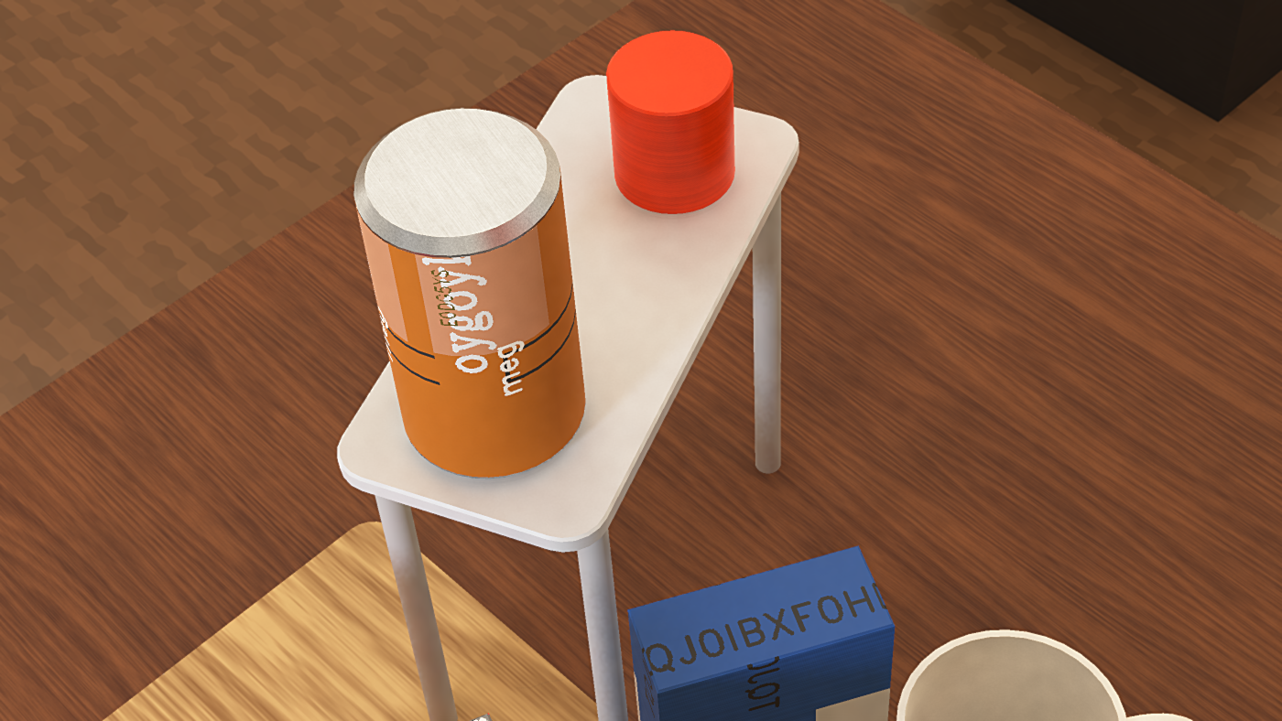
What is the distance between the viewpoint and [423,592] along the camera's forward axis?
2.720 feet

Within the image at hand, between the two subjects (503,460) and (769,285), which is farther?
(769,285)

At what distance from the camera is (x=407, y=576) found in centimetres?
81.7

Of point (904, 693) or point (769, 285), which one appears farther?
point (769, 285)

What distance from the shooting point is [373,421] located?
758 millimetres

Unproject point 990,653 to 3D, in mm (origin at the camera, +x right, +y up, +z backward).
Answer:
(140, -118, -842)

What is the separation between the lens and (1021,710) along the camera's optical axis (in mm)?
871

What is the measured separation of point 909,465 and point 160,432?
0.363m

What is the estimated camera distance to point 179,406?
1.033m

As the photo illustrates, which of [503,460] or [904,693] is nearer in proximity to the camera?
[503,460]

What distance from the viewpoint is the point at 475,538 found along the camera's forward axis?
972 millimetres

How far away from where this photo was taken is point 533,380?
0.702m

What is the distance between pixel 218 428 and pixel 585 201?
0.940 feet

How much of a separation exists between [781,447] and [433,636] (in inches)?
8.68

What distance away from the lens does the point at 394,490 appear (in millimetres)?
738

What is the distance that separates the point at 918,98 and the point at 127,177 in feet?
4.949

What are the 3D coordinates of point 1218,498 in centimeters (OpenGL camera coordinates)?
(26.6, -6.3, -96.6)

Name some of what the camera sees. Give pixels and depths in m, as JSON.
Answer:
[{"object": "can", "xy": [474, 289], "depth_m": 0.659}]
